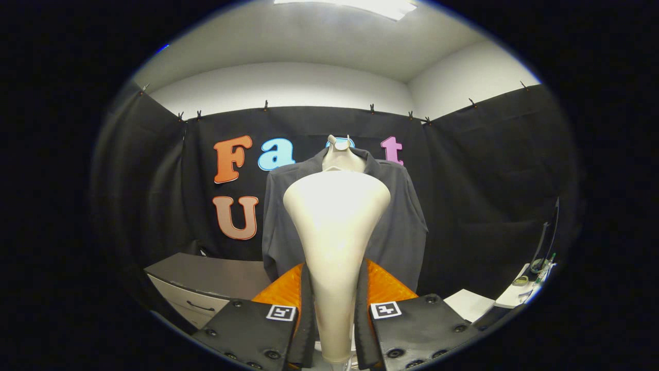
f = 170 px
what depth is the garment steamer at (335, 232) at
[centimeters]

About 12.4 cm.

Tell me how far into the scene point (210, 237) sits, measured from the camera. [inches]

About 34.6 in.

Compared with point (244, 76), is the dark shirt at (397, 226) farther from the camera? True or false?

False.

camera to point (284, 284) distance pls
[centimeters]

About 9.1 cm.

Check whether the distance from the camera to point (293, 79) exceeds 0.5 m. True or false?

True.

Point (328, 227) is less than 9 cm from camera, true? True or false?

False.

